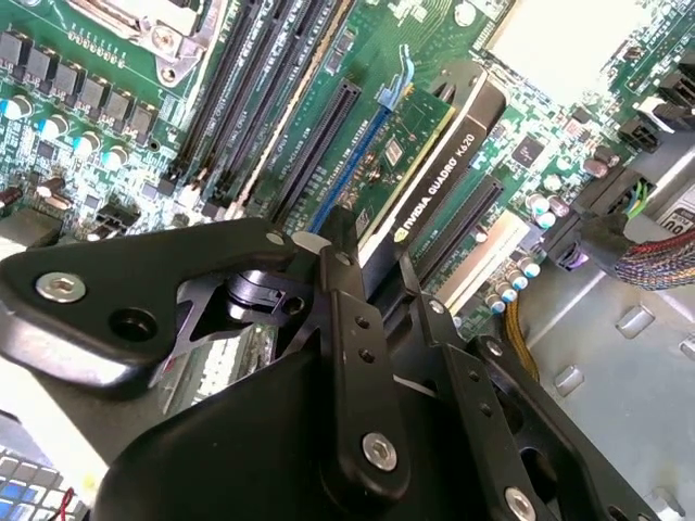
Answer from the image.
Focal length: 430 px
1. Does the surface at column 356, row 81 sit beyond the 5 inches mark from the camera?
Yep
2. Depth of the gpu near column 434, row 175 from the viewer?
5.0 inches
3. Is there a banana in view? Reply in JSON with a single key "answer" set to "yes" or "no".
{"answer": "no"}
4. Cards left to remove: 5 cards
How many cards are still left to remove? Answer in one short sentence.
There are 5 cards left to remove.
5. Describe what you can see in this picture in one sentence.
A black gripper reaches over a green circuit board inside a computer, with an NVIDIA Quadro K620 card, several slots and a bundle of wires in view.
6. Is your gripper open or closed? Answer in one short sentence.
My gripper looks closed or nearly closed, with its fingers close together at the card.
